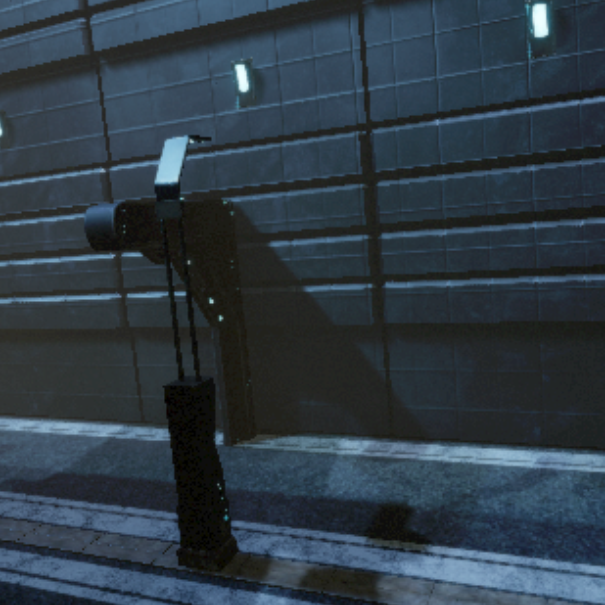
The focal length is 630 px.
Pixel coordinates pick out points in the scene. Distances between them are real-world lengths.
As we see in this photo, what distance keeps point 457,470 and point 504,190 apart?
4.80 meters

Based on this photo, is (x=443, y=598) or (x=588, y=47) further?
(x=588, y=47)

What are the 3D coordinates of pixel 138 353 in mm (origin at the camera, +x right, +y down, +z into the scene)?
(-3773, 1163, 14470)

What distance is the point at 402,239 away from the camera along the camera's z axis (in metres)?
11.4

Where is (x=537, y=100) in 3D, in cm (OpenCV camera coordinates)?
(398, -341, 1051)

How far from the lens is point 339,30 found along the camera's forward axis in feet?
37.5

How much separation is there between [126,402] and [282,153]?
7.03 m

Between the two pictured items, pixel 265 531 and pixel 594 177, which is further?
pixel 594 177

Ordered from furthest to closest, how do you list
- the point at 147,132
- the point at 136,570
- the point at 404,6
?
the point at 147,132 → the point at 404,6 → the point at 136,570

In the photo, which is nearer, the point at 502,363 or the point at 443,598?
the point at 443,598

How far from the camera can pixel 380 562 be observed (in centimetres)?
810

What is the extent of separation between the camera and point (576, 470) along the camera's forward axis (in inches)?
401

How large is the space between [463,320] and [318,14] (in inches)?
245

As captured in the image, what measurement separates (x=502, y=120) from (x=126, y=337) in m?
9.31

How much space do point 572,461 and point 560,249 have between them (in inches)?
141

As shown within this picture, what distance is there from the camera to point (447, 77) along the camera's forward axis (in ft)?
35.5

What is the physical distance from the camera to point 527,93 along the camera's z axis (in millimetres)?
10358

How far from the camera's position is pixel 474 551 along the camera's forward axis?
814cm

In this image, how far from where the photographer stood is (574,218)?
34.1 feet

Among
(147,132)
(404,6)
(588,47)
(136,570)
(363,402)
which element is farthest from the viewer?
(147,132)

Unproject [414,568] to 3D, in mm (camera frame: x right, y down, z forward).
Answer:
(1411, 3346, 7910)

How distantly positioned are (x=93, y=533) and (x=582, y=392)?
328 inches

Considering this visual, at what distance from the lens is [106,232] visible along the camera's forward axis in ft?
31.0
